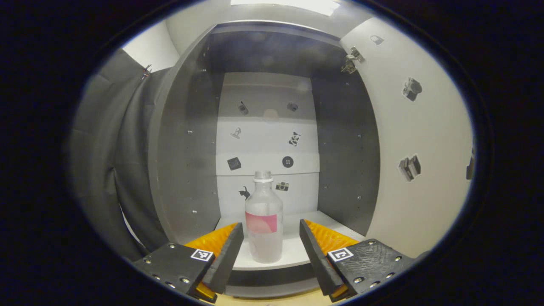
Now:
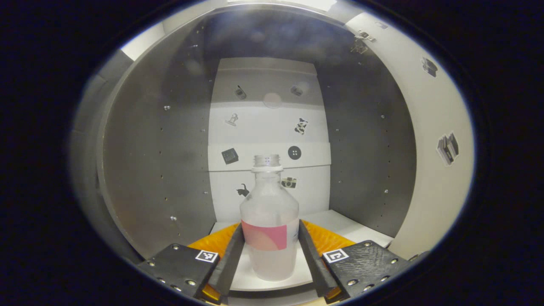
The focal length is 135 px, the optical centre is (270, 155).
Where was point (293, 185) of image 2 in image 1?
[286, 188]
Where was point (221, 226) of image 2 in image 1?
[223, 223]
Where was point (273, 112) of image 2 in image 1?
[271, 127]
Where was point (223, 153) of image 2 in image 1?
[229, 161]
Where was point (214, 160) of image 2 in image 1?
[221, 166]
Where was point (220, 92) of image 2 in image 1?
[225, 107]
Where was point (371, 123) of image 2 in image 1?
[351, 140]
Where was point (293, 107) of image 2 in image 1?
[289, 122]
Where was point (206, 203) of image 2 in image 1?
[214, 201]
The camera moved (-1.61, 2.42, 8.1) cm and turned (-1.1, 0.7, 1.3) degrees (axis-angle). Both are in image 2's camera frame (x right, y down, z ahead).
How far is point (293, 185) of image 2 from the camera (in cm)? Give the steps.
In image 1: (286, 188)
Lens distortion: too large to triangulate
Depth: about 39.1 cm
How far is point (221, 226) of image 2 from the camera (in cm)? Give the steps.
In image 1: (223, 223)
Lens distortion: too large to triangulate
Depth: about 31.1 cm
